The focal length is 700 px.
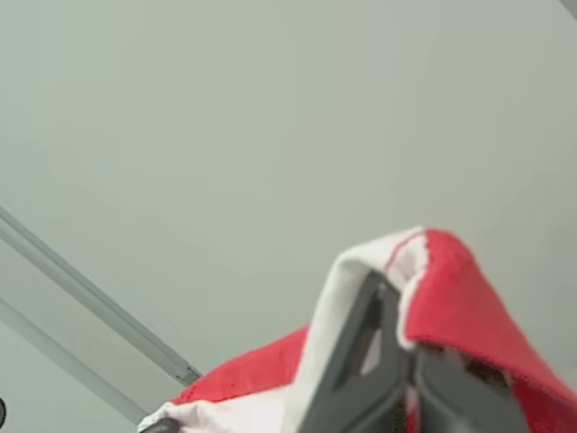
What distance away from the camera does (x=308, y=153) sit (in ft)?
2.961

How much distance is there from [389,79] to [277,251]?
1.158 ft

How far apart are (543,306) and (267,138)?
418mm

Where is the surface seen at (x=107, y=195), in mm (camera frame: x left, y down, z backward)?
(271, -31, -1127)

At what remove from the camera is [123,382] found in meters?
1.310

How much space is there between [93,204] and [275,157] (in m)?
0.369

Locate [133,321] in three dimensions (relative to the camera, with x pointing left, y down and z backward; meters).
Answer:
(0.273, 0.189, -1.313)

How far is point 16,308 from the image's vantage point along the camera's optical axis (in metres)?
1.344

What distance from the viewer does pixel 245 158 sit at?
95.6 centimetres

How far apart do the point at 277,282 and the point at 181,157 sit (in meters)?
0.236

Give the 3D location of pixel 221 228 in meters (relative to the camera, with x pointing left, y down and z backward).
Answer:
(0.095, 0.019, -1.060)

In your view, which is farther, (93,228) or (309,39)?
(93,228)

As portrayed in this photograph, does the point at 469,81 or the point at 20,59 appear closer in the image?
the point at 469,81

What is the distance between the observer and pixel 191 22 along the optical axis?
2.820 feet

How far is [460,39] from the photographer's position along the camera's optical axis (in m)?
0.720

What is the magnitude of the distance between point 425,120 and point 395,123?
3.8 cm

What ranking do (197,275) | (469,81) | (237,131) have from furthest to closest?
1. (197,275)
2. (237,131)
3. (469,81)

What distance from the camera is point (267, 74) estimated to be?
85.9 centimetres

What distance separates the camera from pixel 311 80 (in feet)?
2.740

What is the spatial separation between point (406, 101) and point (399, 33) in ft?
0.269

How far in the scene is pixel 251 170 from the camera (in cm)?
96.4

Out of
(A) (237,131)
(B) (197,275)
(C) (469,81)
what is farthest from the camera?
(B) (197,275)

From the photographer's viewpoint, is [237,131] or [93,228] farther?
[93,228]
